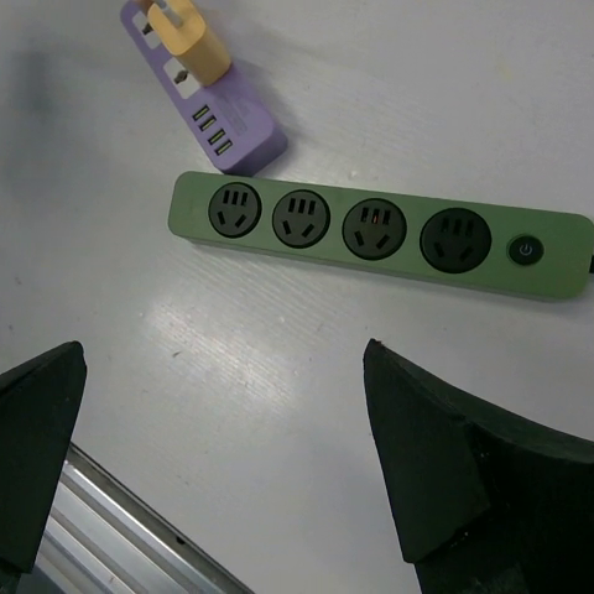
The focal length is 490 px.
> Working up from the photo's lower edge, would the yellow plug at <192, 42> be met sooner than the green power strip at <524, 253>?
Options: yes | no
no
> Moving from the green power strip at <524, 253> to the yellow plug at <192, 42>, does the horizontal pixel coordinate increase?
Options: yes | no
no
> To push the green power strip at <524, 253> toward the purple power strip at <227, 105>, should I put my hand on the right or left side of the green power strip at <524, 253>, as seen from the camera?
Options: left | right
right
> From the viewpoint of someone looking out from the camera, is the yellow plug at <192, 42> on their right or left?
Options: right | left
left
